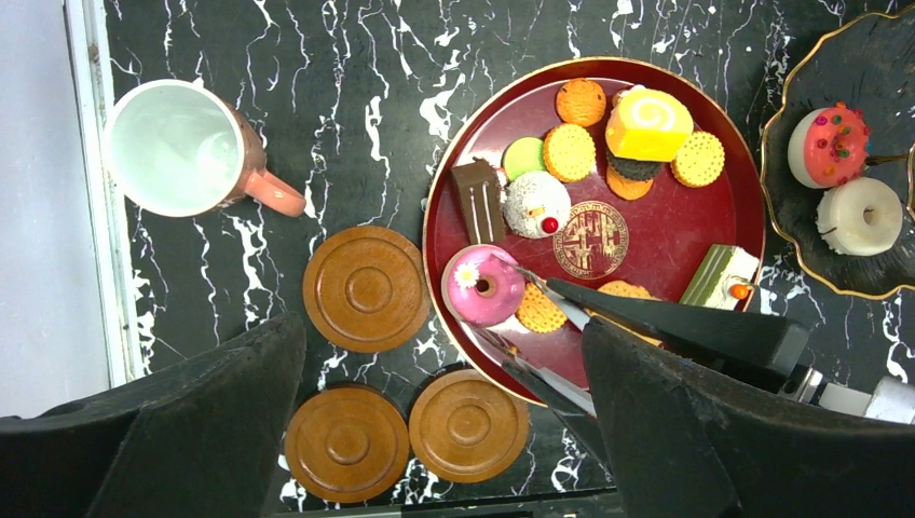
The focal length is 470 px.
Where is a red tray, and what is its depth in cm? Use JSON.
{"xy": [658, 216], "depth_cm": 41.9}
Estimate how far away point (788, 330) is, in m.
0.175
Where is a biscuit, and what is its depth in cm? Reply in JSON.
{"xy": [540, 311], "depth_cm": 40.8}
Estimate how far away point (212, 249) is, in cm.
39.0
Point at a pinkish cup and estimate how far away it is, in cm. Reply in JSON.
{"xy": [178, 148], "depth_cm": 33.7}
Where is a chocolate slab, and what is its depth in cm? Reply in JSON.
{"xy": [478, 200], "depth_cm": 36.6}
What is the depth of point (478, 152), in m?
0.395
